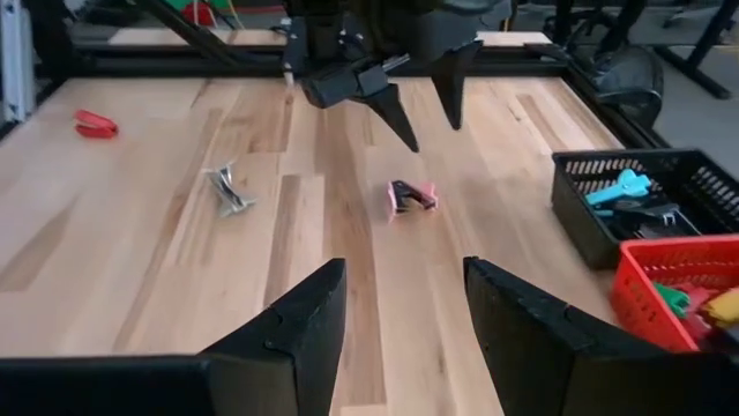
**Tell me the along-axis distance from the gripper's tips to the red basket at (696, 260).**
Something like 15.4 centimetres.

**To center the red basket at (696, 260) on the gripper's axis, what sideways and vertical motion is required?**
The gripper should go 23.2 centimetres to the right and 8.0 centimetres down.

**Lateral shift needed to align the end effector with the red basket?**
Probably 23.2 centimetres to the right.

